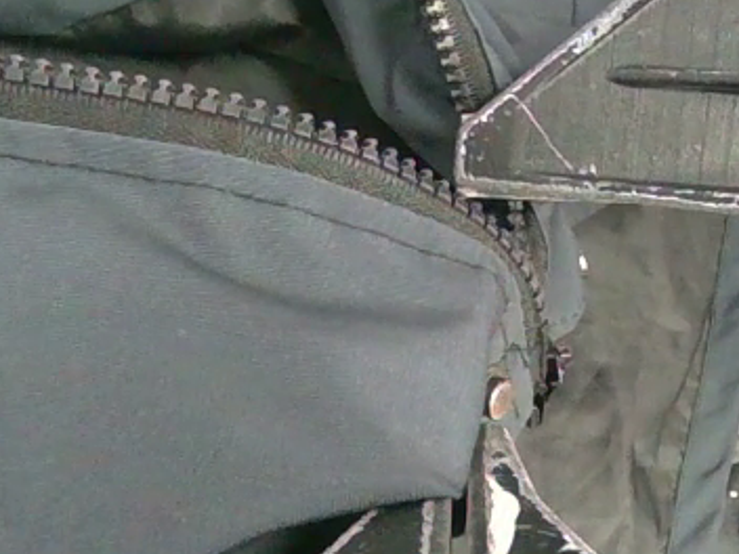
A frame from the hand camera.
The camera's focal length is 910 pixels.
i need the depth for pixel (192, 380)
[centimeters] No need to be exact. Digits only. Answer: 13
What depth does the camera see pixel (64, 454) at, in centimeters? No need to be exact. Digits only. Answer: 13
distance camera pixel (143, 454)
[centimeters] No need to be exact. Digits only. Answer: 13
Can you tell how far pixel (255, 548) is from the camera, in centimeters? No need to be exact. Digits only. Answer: 13
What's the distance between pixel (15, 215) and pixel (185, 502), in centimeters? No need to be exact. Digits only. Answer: 5
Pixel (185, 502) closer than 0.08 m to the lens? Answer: no
